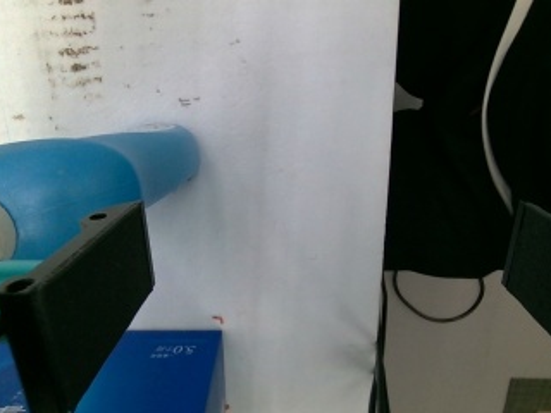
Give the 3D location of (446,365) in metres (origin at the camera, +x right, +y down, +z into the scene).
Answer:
(0.552, 0.513, 1.169)

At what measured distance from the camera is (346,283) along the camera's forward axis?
0.329 metres

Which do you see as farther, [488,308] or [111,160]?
[488,308]

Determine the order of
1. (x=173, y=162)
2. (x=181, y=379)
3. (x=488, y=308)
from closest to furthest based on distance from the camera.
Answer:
(x=173, y=162)
(x=181, y=379)
(x=488, y=308)

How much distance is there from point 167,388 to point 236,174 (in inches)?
6.53

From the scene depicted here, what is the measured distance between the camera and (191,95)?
0.291 metres

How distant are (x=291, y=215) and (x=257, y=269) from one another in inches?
2.20

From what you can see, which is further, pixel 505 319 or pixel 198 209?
pixel 505 319

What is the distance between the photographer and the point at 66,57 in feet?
0.931

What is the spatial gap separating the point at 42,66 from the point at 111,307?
278mm

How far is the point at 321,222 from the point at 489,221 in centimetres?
21.8

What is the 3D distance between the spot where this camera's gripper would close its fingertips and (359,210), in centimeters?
21.0

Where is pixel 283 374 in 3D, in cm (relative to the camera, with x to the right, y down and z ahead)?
(0.8, 15.7, 34.9)

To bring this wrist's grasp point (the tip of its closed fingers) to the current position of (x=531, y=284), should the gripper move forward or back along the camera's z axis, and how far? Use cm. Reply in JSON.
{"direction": "back", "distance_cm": 2.5}

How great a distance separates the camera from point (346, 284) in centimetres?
32.9

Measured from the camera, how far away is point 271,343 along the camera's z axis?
34.1 cm

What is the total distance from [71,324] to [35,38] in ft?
0.960

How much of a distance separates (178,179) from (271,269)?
12.2 centimetres

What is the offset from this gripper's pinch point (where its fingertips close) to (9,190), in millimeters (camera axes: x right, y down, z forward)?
(-103, -12, 13)

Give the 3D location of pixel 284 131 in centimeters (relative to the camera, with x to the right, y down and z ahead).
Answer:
(0.8, -6.0, 29.8)

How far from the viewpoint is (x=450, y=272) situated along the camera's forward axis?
1.444 feet

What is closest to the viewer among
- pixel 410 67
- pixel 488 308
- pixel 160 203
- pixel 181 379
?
pixel 181 379

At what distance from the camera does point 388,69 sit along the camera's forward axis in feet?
0.945

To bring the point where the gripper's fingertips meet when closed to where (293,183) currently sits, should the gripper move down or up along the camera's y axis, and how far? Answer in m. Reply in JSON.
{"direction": "up", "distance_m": 0.026}

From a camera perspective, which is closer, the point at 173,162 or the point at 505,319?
the point at 173,162

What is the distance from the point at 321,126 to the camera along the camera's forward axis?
0.975 feet

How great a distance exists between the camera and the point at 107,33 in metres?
0.280
